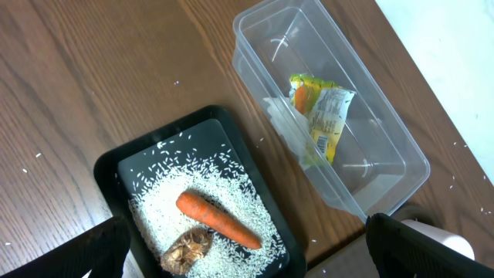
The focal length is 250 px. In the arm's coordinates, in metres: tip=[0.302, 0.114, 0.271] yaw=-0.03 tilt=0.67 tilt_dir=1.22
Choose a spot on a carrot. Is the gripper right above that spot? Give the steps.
Carrot: at (193, 205)
Where the gripper would land: (200, 194)
Gap right in the image ≈ -0.011 m
Gap up in the image ≈ -0.012 m
Image right, in the arm's axes = (cos(yaw), sin(yaw)) = (cos(-0.03), sin(-0.03)) = (1.000, -0.030)
Image up, in the arm's axes = (-sin(yaw), cos(yaw)) = (0.030, 1.000)
Move = gap right × image right + gap up × image up = -0.011 × (1.000, -0.030) + (-0.012) × (0.030, 1.000) = (-0.011, -0.012) m
New position = tip + move = (0.302, 0.114) + (-0.011, -0.012) = (0.291, 0.102) m
Distance to move = √((-0.011)² + (-0.012)²) = 0.016 m
Lined up (within 0.02 m)? 0.016 < 0.02, so yes
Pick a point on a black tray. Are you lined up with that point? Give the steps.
Black tray: at (117, 196)
Where the gripper would land: (200, 194)
Gap right in the image ≈ -0.109 m
Gap up in the image ≈ -0.002 m
Image right, in the arm's axes = (cos(yaw), sin(yaw)) = (cos(-0.03), sin(-0.03)) = (1.000, -0.030)
Image up, in the arm's axes = (-sin(yaw), cos(yaw)) = (0.030, 1.000)
Move = gap right × image right + gap up × image up = -0.109 × (1.000, -0.030) + (-0.002) × (0.030, 1.000) = (-0.109, 0.001) m
New position = tip + move = (0.302, 0.114) + (-0.109, 0.001) = (0.193, 0.115) m
Distance to move = √((-0.109)² + 0.001²) = 0.109 m
Lined up (within 0.02 m)? 0.109 ≥ 0.02, so no
